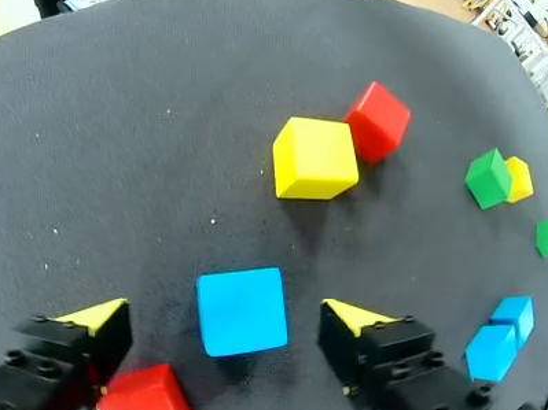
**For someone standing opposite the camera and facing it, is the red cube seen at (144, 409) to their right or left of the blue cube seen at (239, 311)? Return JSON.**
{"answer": "right"}

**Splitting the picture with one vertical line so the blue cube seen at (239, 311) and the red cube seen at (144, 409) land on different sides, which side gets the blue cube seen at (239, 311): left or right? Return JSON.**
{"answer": "right"}

